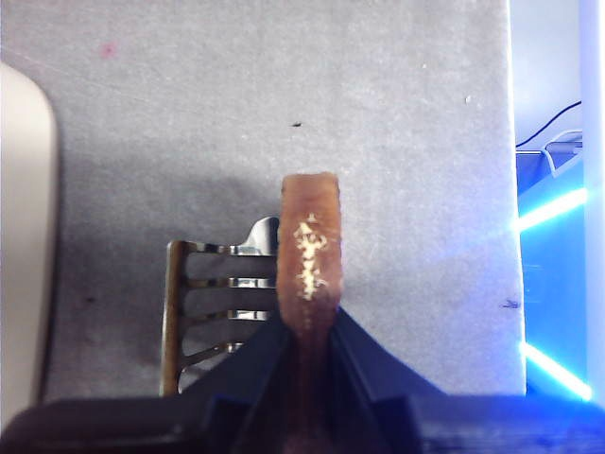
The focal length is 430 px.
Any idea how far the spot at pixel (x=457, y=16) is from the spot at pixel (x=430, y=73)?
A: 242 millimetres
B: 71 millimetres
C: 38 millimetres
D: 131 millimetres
C
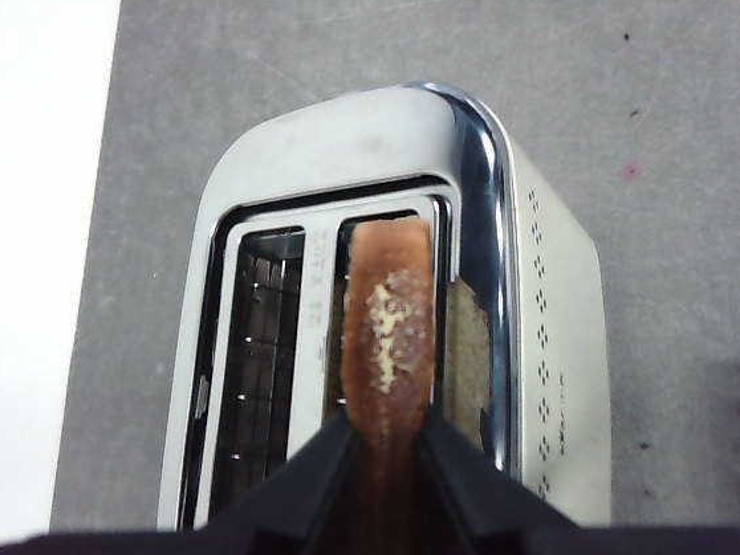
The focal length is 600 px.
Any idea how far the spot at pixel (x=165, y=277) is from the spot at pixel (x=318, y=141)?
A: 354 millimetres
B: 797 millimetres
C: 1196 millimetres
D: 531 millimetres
A
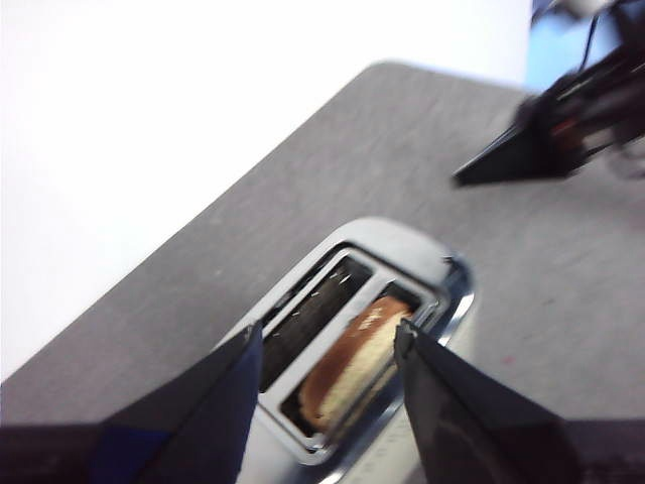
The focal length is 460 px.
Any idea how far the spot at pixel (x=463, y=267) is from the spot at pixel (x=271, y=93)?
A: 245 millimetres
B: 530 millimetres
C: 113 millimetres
B
